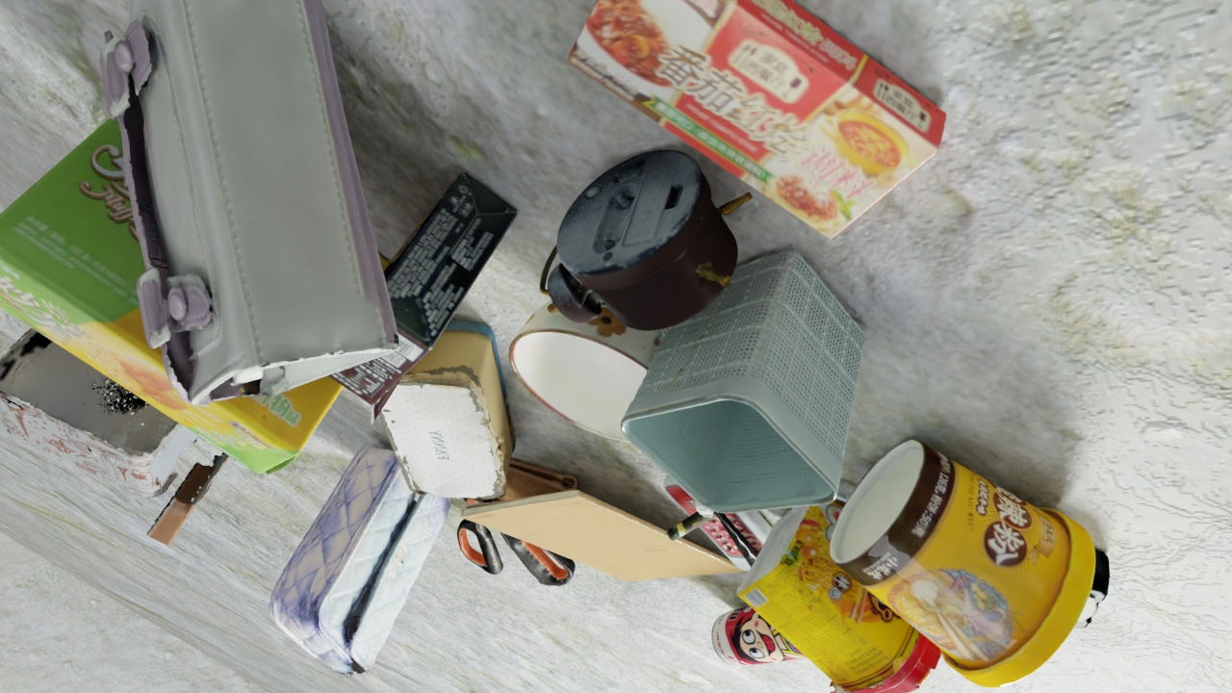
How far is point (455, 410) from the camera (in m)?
0.650
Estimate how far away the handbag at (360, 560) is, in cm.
83.5
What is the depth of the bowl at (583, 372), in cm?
54.8
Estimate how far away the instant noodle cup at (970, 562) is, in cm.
54.8
